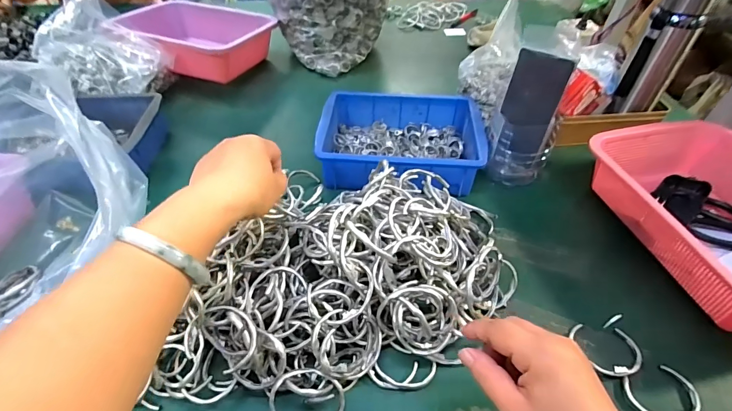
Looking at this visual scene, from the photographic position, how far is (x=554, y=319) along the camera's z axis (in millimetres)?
417

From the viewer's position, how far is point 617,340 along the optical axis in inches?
15.65

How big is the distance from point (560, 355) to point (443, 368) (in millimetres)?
158

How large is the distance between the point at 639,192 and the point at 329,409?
44.3cm

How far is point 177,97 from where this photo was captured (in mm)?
720

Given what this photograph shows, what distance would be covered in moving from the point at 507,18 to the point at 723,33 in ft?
4.84

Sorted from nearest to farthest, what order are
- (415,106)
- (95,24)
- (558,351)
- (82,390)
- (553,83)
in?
1. (82,390)
2. (558,351)
3. (553,83)
4. (415,106)
5. (95,24)

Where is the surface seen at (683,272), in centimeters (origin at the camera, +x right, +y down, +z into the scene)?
(36.2, 7.6, 42.1)

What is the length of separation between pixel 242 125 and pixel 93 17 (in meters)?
0.32

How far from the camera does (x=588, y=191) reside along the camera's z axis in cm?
57.5

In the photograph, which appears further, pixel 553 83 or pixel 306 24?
pixel 306 24

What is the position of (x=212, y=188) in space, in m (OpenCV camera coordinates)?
(-0.116, -0.013, 0.278)

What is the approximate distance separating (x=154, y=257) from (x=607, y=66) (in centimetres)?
74.6

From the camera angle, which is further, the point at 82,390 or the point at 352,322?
the point at 352,322

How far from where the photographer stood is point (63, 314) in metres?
0.19

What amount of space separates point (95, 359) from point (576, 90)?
65.0cm

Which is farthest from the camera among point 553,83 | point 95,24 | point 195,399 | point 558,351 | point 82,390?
point 95,24

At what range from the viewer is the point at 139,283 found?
220 mm

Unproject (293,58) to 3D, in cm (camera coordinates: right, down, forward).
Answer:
(-16.7, -33.9, 84.9)

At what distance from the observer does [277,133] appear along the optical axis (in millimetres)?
677

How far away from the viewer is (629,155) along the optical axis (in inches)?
21.13

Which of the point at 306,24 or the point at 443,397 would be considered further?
the point at 306,24

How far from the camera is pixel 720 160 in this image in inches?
20.59
